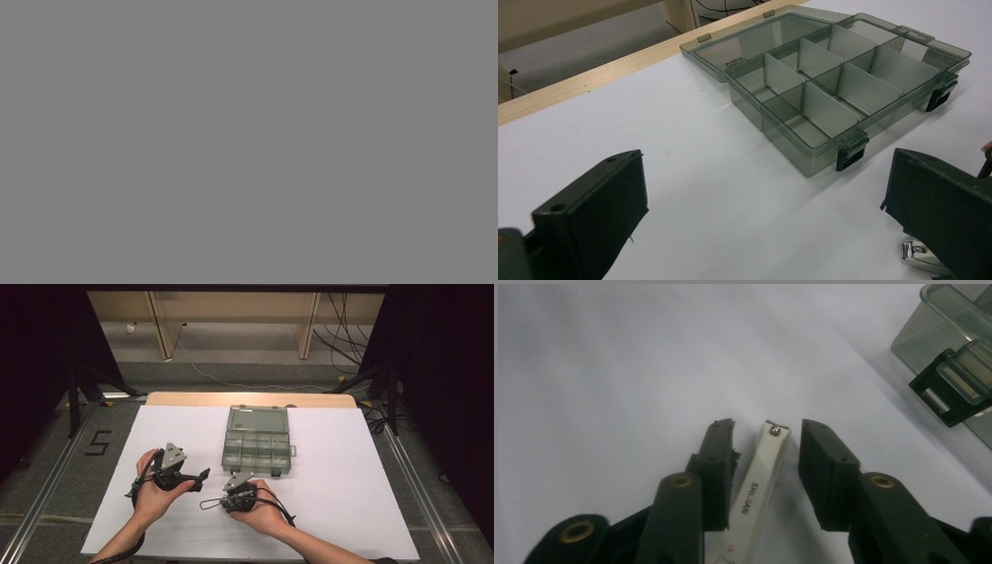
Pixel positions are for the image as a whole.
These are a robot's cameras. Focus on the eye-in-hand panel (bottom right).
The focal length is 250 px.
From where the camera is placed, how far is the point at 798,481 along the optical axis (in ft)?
0.352

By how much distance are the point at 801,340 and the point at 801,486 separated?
0.080 m

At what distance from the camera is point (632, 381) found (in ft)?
0.417

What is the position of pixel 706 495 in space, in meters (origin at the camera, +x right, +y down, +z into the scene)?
(-0.010, 0.020, 0.070)

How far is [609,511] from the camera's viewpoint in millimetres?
101

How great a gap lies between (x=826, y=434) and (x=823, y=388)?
2.13 inches

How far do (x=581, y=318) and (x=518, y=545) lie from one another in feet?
0.385

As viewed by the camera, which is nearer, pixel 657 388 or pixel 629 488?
pixel 629 488

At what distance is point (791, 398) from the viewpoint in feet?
0.407

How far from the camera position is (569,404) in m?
0.121

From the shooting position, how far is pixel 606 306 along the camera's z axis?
0.148 m

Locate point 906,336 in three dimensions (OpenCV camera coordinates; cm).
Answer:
(7.8, -4.2, 12.1)

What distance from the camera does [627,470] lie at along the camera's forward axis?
10.8 centimetres

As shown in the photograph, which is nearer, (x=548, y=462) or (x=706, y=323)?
(x=548, y=462)

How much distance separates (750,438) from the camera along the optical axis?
11.5cm

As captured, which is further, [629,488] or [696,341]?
[696,341]

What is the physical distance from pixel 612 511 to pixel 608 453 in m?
0.025

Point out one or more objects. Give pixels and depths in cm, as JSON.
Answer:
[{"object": "nail clipper", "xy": [760, 477], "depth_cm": 9.4}]
